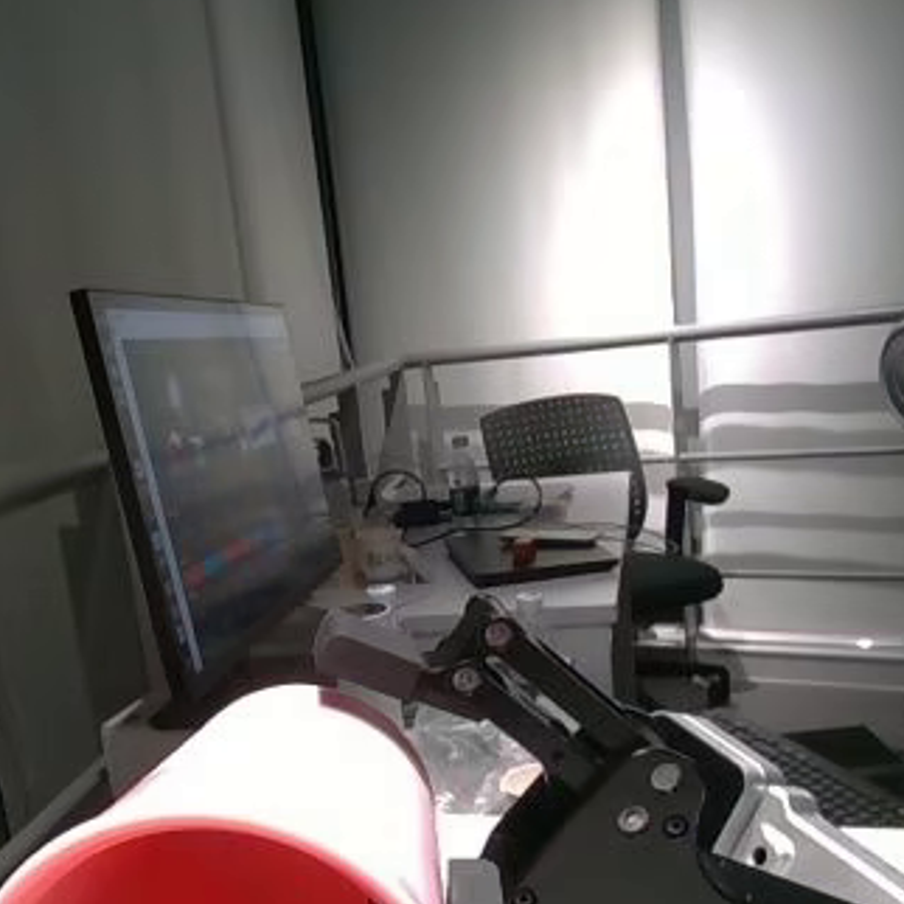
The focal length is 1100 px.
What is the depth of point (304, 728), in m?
0.195
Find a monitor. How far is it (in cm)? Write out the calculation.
Position in the image: (195, 374)
Endpoints: (175, 299), (256, 635)
Apparent size = √((256 - 175)² + (635 - 299)²) = 346 px
Real size ≈ 35.2 cm
Distance = focal length · real size / apparent size = 1100 · 35.2 / 346 = 111.9 cm
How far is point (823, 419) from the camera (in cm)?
290.4
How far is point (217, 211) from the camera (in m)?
2.239
